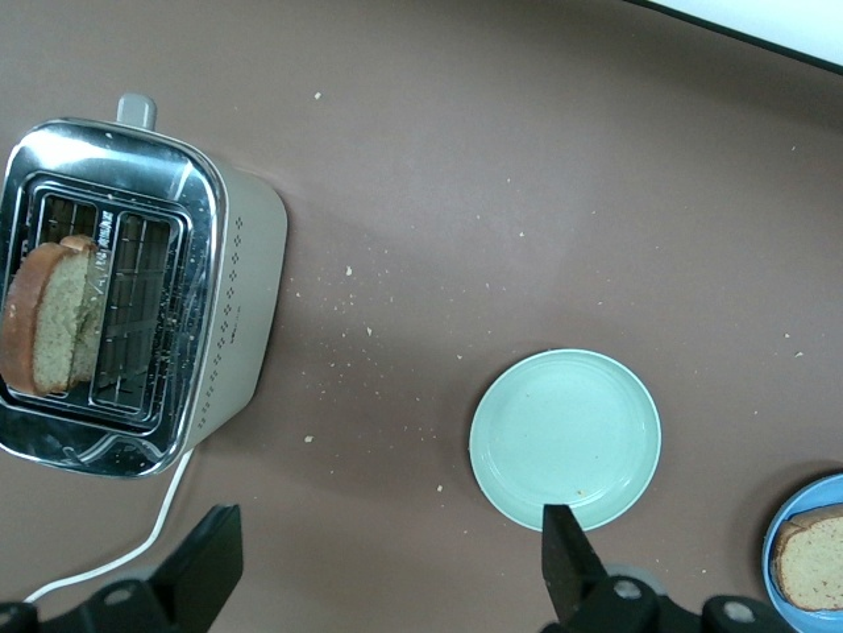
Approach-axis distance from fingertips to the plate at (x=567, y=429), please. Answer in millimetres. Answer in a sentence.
The plate at (x=567, y=429) lies ahead of the gripper tips, along the gripper axis, by 372 mm.
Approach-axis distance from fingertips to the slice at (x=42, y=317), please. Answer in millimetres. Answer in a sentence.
The slice at (x=42, y=317) lies ahead of the gripper tips, along the gripper axis, by 150 mm.
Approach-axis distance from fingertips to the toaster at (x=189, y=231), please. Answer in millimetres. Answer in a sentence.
The toaster at (x=189, y=231) lies ahead of the gripper tips, along the gripper axis, by 193 mm.
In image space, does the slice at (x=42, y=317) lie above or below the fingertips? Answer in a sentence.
In the image, the slice at (x=42, y=317) is above the fingertips.
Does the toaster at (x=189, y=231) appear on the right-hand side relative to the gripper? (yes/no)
no
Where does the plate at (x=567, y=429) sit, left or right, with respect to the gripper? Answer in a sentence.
The side of the gripper that the plate at (x=567, y=429) is on is the right.
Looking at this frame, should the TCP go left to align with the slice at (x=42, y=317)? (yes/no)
yes
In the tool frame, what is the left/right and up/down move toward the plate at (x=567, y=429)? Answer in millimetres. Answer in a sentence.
The gripper should go 160 mm to the right and 84 mm down.
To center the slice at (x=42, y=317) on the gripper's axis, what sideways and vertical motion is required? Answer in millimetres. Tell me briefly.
You'd move 224 mm to the left and 52 mm up.
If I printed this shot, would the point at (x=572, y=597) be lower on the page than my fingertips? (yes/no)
Yes.
